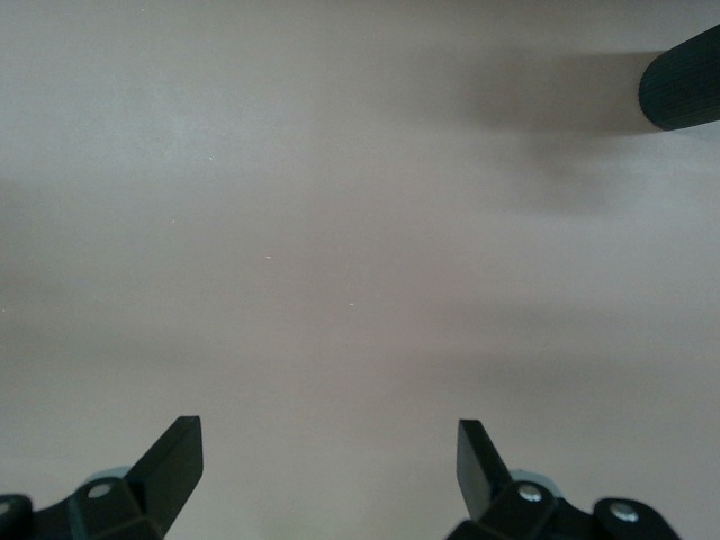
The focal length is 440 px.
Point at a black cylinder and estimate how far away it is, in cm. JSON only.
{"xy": [681, 81], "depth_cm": 45.1}
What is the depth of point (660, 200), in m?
0.564
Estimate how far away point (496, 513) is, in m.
0.099
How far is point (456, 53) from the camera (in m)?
0.533
